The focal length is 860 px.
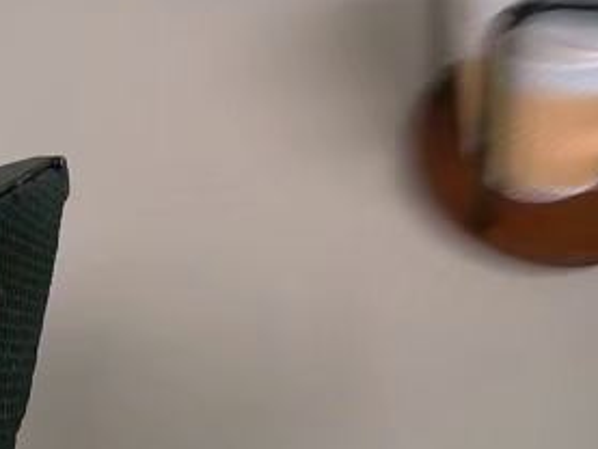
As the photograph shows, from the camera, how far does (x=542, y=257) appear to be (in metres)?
0.296

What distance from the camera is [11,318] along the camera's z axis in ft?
0.275

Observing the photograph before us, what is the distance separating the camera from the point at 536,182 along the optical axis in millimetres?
289

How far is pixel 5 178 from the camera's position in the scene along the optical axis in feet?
0.288

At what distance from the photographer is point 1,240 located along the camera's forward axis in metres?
0.081

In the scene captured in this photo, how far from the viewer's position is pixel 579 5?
22.1cm

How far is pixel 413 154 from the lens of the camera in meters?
0.334

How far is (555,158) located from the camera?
0.902 ft
